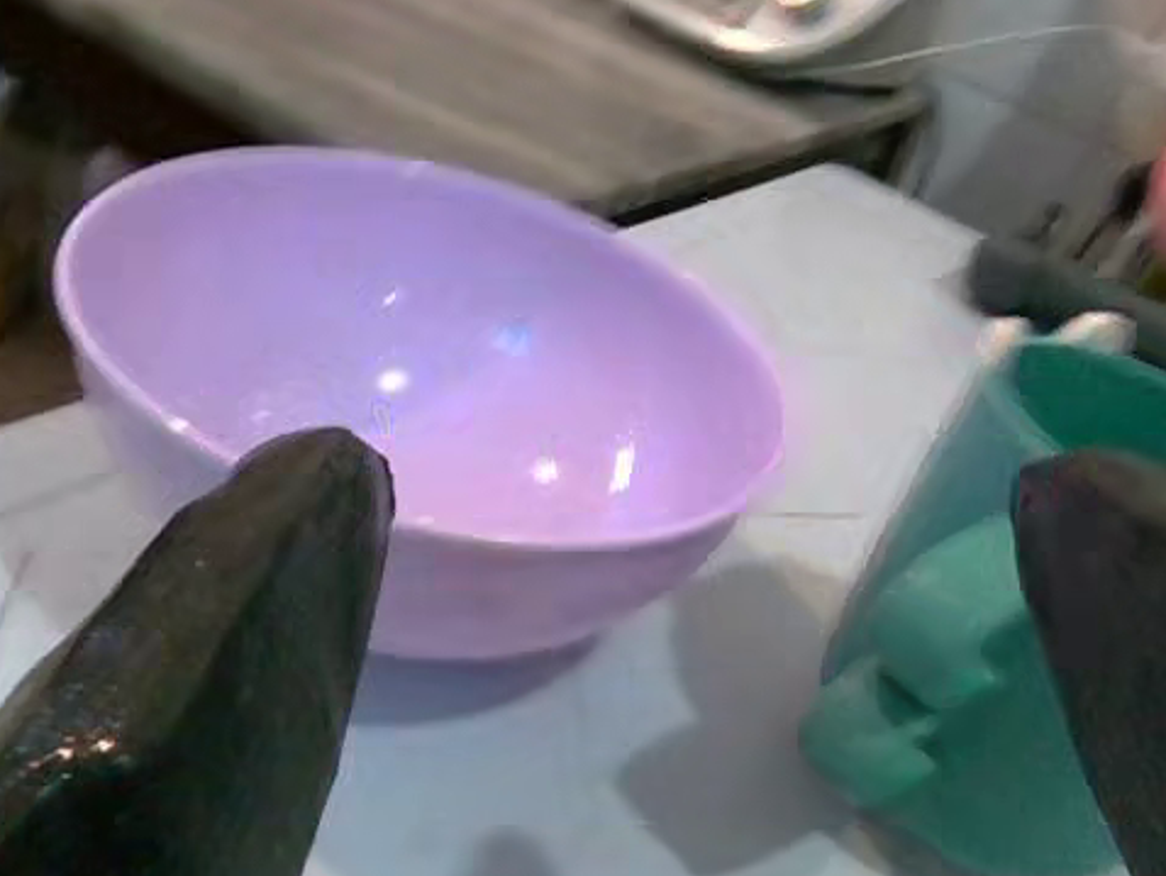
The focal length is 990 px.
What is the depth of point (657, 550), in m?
0.169
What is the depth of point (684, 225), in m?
0.504
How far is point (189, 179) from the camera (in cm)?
20.6
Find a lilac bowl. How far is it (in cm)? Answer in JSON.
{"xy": [572, 413], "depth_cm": 25.6}
